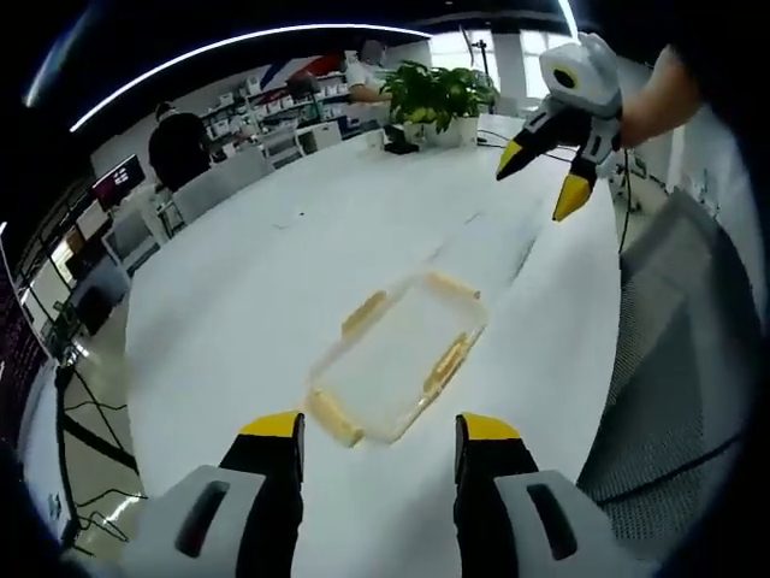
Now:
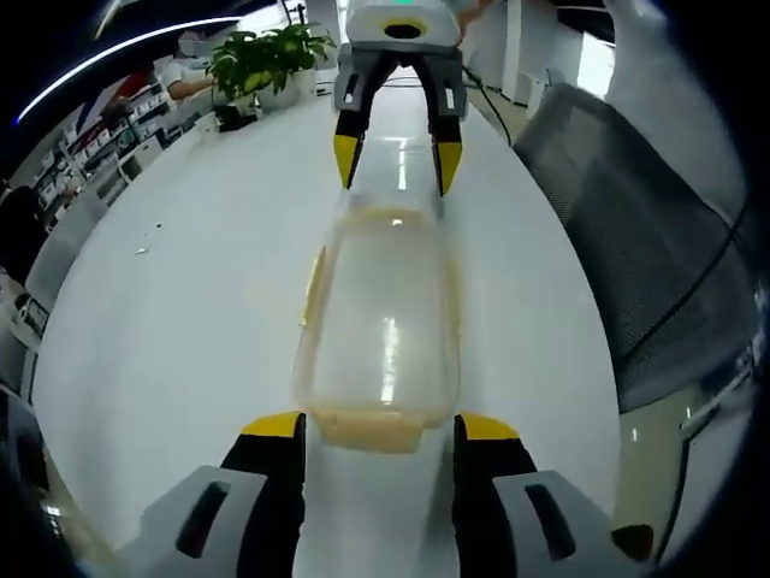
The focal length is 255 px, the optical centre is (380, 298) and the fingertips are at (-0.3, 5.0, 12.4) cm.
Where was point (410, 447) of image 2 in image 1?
[347, 443]
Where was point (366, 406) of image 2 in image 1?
[338, 403]
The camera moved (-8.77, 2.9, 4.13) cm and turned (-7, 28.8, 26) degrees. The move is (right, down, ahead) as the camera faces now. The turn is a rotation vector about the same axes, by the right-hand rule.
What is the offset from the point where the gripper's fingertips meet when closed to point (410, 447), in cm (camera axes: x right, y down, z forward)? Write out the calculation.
Same point in image 1: (347, 443)
Lens distortion: large, but it has little effect on this depth
Without the rotation = (347, 443) rotated by (7, -28.8, -26) degrees = (280, 451)
Disparity in x = 280 - 410 = -130 px
Pixels from centre = 280 - 380 = -100 px
Depth = (focal length × move right - pixels from centre × move ahead) / disparity = (255 × (-8.77) - (-100) × 4.13) / (-130) = (-2236.35 - (-413)) / (-130) = -1823.35 / (-130) = 14.0 cm
Right of the camera ≈ 1.9 cm
Down from the camera ≈ 9.4 cm
Offset = (right, down, depth) - fingertips = (1.9, 9.4, 14.0) - (-0.3, 5.0, 12.4) = (2.2, 4.4, 1.6) cm
Would closing now pinch that exact spot? no
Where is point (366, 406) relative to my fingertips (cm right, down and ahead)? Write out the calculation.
Same point in image 1: (338, 403)
Lens distortion: small
Without the rotation = (338, 403) rotated by (7, -28.8, -26) degrees = (249, 424)
Disparity in x = 249 - 366 = -117 px
Pixels from centre = 249 - 380 = -131 px
Depth = (focal length × move right - pixels from centre × move ahead) / disparity = (255 × (-8.77) - (-131) × 4.13) / (-117) = (-2236.35 - (-541.03)) / (-117) = -1695.32 / (-117) = 14.5 cm
Right of the camera ≈ -0.8 cm
Down from the camera ≈ 6.6 cm
Offset = (right, down, depth) - fingertips = (-0.8, 6.6, 14.5) - (-0.3, 5.0, 12.4) = (-0.5, 1.6, 2.1) cm
Would closing now pinch that exact spot? no
